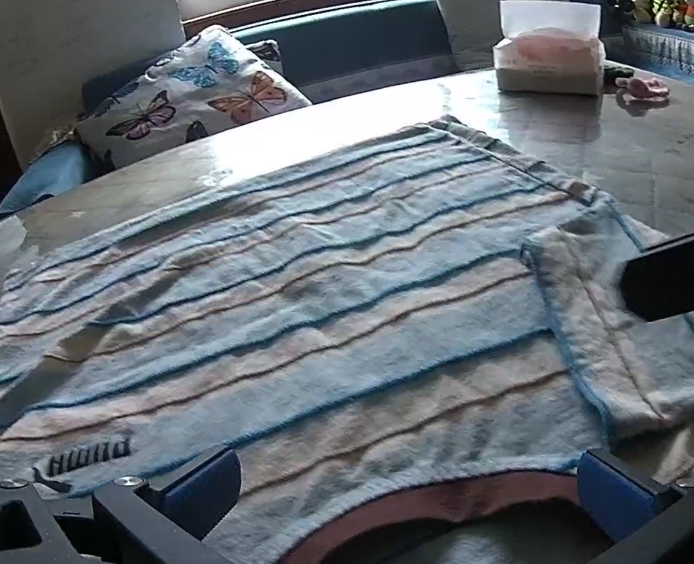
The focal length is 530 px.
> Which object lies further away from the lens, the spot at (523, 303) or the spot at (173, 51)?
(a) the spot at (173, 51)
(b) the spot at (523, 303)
(a) the spot at (173, 51)
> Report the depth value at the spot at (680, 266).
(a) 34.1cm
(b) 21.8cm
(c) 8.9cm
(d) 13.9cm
(d) 13.9cm
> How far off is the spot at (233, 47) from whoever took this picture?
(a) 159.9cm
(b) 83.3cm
(a) 159.9cm
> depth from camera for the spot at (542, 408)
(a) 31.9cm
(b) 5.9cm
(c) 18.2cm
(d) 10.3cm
(c) 18.2cm
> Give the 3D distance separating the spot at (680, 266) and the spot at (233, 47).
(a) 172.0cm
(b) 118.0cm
(a) 172.0cm
